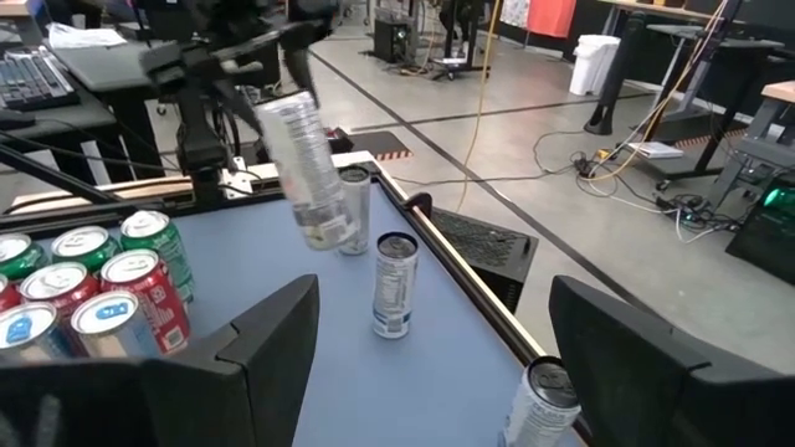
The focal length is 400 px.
depth from camera for the slim silver canned beverage at (395, 265)
A rough figure will do. Don't use digits.
=> fifty-one centimetres
Work out how far left or right the slim silver canned beverage at (395, 265) is from the claw. A rough figure will do. Don't use digits.
=> left by two centimetres
What's the planar correction from the current tool axis to the slim can at (544, 411)? A rough figure will do. Don't use digits.
=> right by twelve centimetres, down by twenty-three centimetres
How far is the slim can at (544, 411) from where the picture was taken? A rough figure will do. Don't use digits.
=> thirty-six centimetres
